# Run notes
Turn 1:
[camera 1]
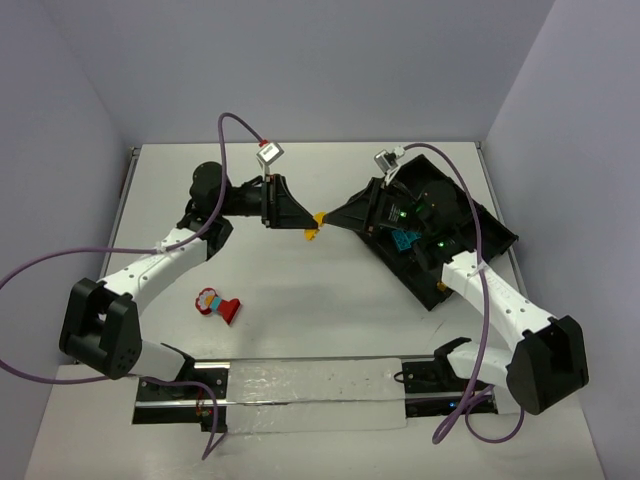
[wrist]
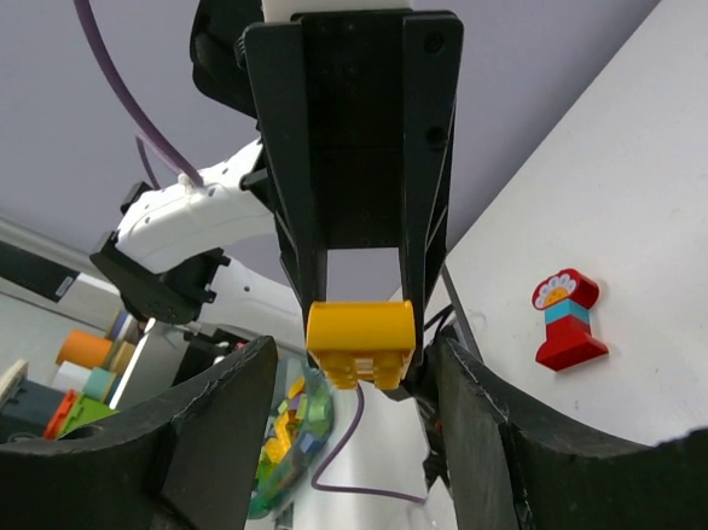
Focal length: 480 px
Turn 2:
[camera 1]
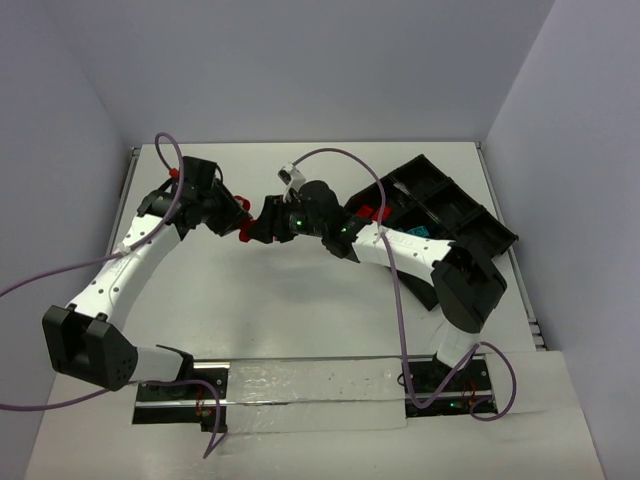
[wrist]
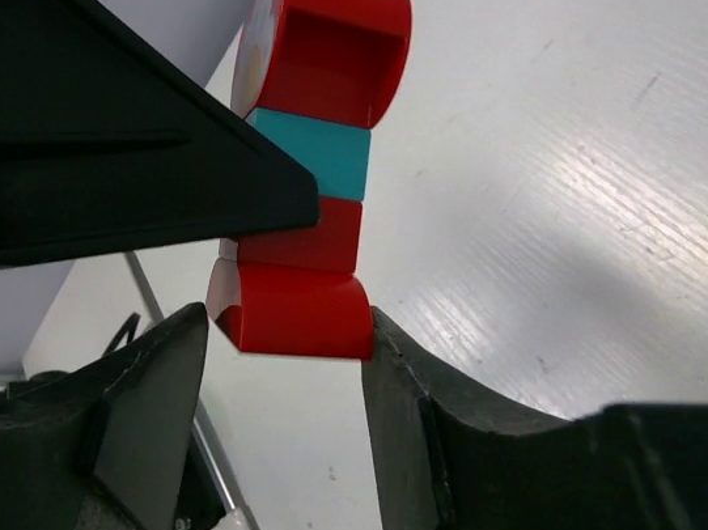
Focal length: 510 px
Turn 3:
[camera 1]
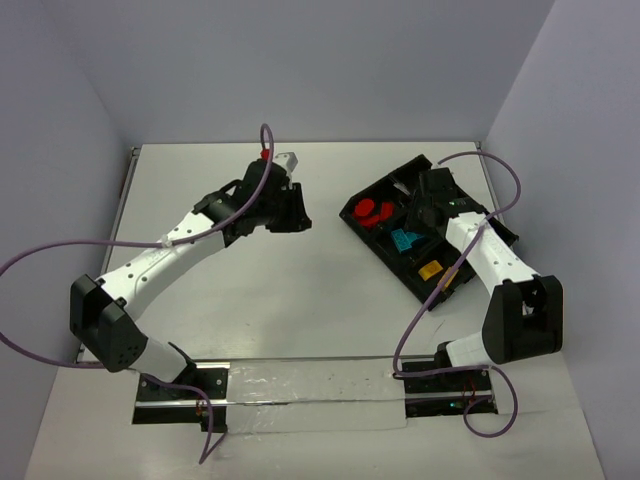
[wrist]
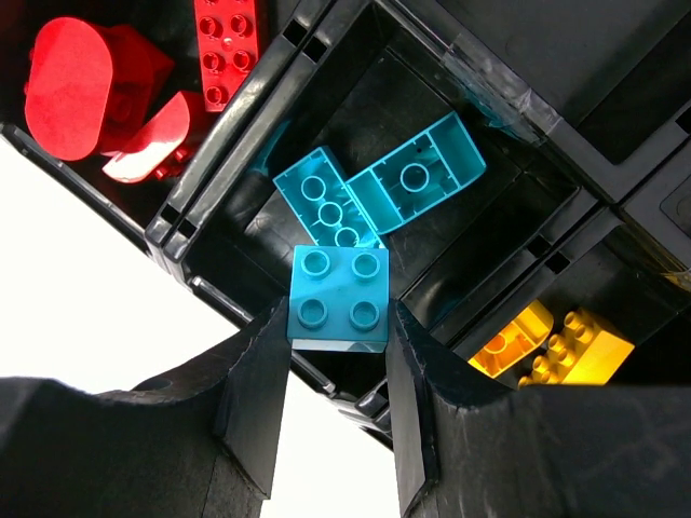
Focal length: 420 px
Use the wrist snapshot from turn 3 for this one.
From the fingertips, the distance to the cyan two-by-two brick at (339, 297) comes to 0.4 inches.
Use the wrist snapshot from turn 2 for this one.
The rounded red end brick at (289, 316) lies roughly 1.2 inches from the fingertips.
